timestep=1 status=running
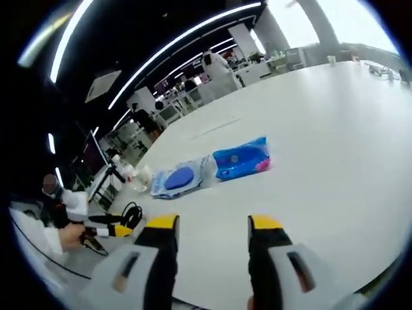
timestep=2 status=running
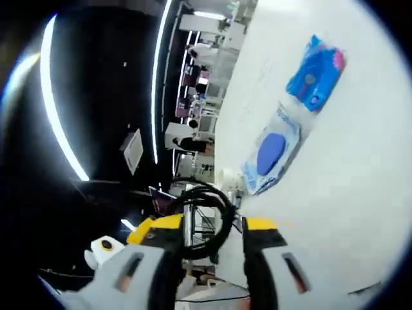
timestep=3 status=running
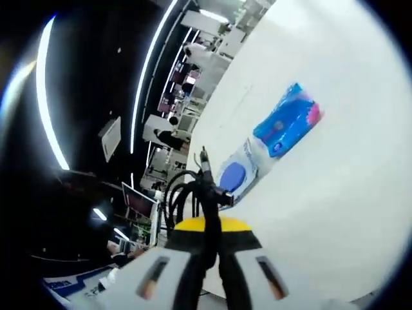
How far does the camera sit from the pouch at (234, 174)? 32.7 centimetres
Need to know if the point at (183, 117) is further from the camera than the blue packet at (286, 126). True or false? True
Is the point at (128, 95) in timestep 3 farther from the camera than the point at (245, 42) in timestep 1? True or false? False
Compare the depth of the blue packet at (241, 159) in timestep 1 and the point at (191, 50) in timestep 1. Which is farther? The point at (191, 50) in timestep 1
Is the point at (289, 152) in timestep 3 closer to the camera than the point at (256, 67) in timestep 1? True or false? True
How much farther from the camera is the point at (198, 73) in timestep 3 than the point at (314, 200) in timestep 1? 271.7 centimetres
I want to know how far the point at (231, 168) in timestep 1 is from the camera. 31.3 centimetres
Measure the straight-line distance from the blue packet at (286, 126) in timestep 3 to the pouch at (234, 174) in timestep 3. 16.7 centimetres
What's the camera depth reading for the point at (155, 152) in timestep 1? 79.0 centimetres
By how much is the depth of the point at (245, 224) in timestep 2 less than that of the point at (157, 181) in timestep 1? 33.6 centimetres
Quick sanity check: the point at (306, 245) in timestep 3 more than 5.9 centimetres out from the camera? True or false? True
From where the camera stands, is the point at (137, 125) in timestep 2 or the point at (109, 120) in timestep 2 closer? The point at (109, 120) in timestep 2
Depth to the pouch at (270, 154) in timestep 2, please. 27.8 centimetres
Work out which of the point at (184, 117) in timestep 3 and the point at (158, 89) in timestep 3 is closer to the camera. The point at (184, 117) in timestep 3
